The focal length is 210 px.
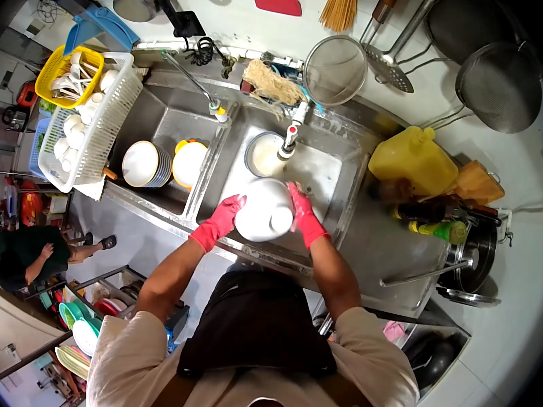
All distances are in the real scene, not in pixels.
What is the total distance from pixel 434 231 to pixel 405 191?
17.6 cm

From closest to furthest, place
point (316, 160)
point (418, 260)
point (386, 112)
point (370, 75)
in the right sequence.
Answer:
1. point (370, 75)
2. point (386, 112)
3. point (418, 260)
4. point (316, 160)

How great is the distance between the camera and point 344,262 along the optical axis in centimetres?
47.7

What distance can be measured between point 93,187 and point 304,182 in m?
0.96

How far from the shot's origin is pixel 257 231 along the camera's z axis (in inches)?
23.12

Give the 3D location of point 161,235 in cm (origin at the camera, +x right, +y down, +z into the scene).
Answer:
(-86.6, 25.1, 147.9)

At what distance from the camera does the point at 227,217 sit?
53.4cm

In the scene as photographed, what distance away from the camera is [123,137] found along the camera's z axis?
0.72m

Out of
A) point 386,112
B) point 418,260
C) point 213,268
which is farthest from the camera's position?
point 213,268

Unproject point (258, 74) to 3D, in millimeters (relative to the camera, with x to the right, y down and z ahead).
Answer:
(-26, -319, 446)

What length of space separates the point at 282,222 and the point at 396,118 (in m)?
0.51

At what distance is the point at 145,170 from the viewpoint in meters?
0.74

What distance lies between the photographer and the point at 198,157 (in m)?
0.84

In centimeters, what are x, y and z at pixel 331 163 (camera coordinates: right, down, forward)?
(27.3, -18.2, 90.6)

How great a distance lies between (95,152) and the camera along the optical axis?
1.797 ft

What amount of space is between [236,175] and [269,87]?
18.66 inches

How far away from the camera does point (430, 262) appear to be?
653 mm

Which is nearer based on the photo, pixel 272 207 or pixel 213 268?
pixel 272 207

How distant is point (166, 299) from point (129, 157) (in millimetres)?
691

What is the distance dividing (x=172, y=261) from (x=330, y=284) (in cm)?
36.4

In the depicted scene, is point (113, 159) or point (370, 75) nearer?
point (370, 75)

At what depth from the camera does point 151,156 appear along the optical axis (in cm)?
73.4
